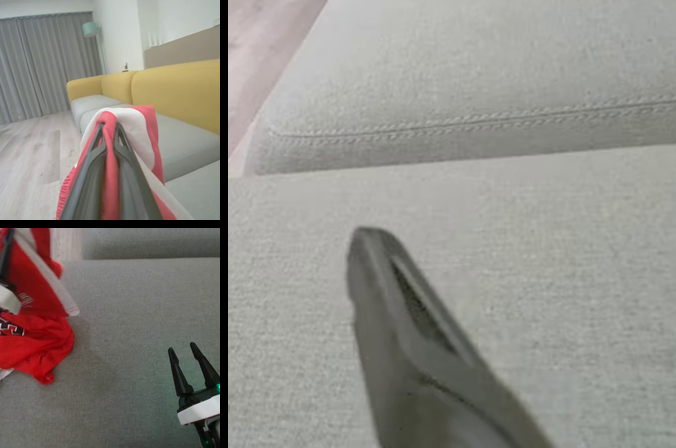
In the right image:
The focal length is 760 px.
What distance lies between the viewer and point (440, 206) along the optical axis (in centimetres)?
37.8

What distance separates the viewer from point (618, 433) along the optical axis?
0.802 feet

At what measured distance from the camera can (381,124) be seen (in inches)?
23.43

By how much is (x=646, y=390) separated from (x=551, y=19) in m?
0.45

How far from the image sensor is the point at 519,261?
0.33m

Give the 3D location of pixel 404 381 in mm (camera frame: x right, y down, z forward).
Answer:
(-5, 17, 87)

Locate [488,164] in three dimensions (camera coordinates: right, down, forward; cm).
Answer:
(1.7, -3.1, 42.7)

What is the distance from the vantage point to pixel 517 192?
15.27 inches

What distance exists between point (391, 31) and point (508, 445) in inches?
25.65

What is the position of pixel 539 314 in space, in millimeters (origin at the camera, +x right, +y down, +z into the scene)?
(28, 32, 294)

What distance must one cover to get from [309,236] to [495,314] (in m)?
0.11

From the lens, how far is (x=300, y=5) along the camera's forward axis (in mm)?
2312

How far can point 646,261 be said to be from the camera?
1.048 feet

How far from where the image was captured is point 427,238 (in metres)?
0.35

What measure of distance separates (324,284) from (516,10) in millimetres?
427

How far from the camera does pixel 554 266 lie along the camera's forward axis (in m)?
0.32

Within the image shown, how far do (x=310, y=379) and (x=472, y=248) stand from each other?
0.10 metres
